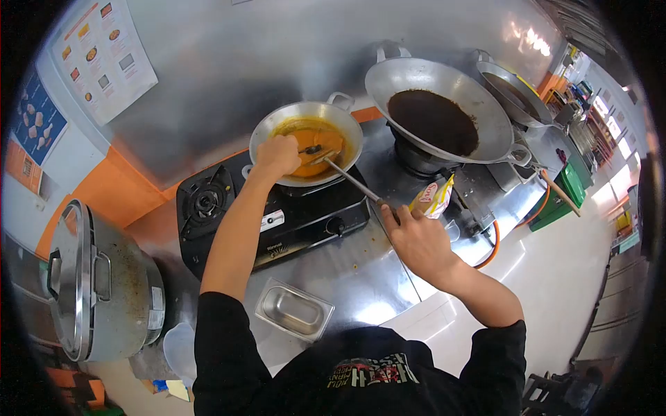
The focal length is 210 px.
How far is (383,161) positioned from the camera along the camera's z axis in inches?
34.67

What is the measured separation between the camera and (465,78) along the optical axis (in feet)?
1.880

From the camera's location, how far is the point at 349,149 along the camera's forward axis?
0.549 m

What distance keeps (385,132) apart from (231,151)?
64.9cm

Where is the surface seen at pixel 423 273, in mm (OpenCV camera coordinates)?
(129, 92, 269)

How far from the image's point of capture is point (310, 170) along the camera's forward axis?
55.2 cm

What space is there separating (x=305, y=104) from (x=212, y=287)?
0.558m

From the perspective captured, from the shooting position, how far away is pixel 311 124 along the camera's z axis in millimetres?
608

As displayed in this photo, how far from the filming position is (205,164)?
72.6cm

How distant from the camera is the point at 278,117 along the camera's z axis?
575 mm

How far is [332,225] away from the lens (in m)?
0.572

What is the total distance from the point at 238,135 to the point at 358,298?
0.744 meters

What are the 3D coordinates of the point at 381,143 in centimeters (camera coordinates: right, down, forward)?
(21.7, -27.3, 87.4)

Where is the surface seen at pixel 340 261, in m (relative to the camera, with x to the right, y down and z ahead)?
(0.027, 0.156, 0.600)

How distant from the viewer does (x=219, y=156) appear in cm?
74.8
